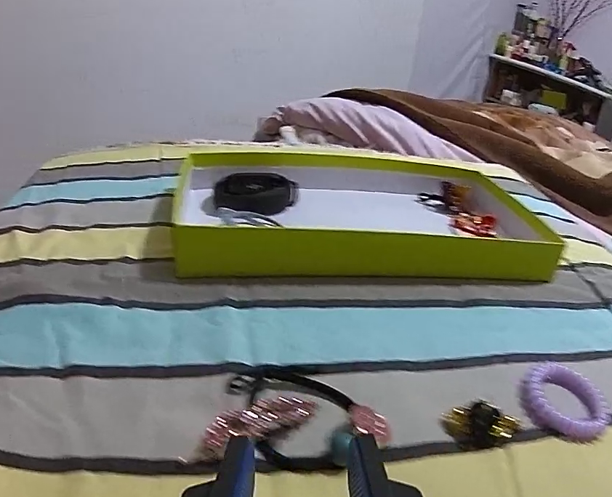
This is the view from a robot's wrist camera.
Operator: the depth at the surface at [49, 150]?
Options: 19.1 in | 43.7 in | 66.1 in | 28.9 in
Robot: 43.7 in
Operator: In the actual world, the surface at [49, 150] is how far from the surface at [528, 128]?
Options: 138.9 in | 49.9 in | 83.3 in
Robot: 49.9 in
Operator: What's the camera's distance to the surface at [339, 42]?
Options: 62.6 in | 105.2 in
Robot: 62.6 in
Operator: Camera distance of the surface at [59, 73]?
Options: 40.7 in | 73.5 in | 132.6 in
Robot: 40.7 in
